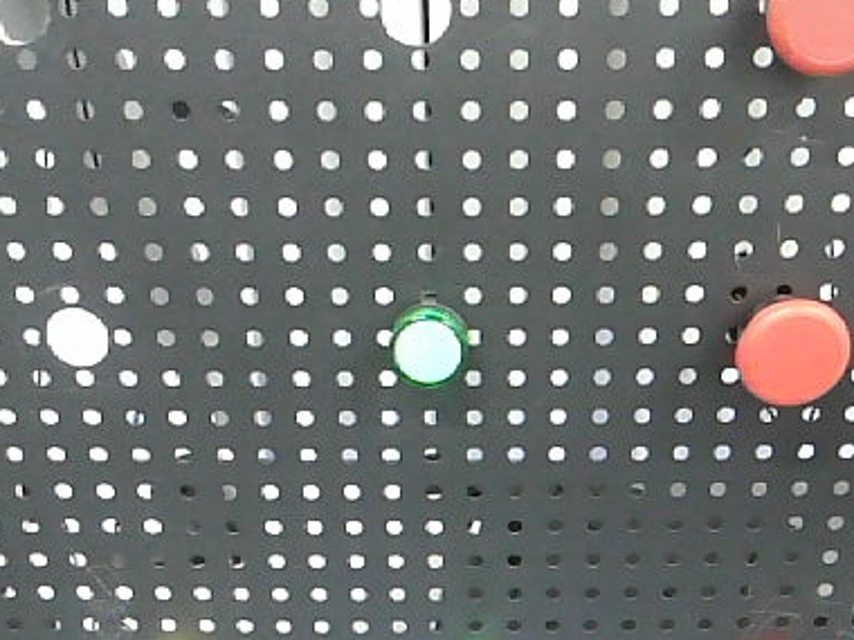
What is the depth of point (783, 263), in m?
0.390
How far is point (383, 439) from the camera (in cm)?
41.8
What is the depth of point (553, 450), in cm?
42.0
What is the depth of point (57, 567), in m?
0.448
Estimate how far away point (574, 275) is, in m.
0.390
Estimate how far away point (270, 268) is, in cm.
38.8
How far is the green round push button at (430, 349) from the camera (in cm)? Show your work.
Edge pixels: (389, 349), (470, 349)
Real span ≈ 3.0 cm
Span in pixels = 470 - 389 = 81 px
Focal length ≈ 1110 px
Distance from the camera = focal length * real span / span in pixels = 1110 * 3.0 / 81 = 41.1 cm
